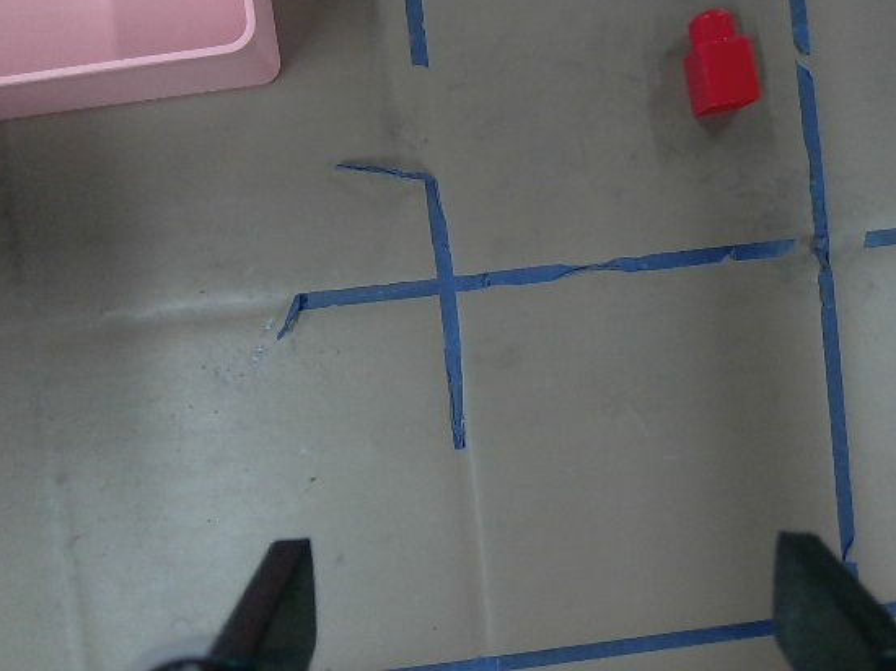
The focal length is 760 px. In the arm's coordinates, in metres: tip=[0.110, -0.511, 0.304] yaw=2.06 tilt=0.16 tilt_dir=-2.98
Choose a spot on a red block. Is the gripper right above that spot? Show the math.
Red block: at (720, 61)
Going straight down, the gripper lands at: (481, 392)
Error right in the picture ~ 0.142 m
Error up in the picture ~ 0.193 m
Picture right, in the arm's axes = (cos(yaw), sin(yaw)) = (cos(2.06), sin(2.06)) = (-0.470, 0.883)
Picture up, in the arm's axes = (-sin(yaw), cos(yaw)) = (-0.883, -0.470)
Move = error right * picture right + error up * picture up = 0.142 * (-0.470, 0.883) + 0.193 * (-0.883, -0.470) = (-0.237, 0.035) m
Goal = tip + move = (0.110, -0.511) + (-0.237, 0.035) = (-0.127, -0.476) m
Length of the move = sqrt((-0.237)**2 + 0.035**2) = 0.240 m
Lined up (within 0.02 m)? 0.240 >= 0.02, so no
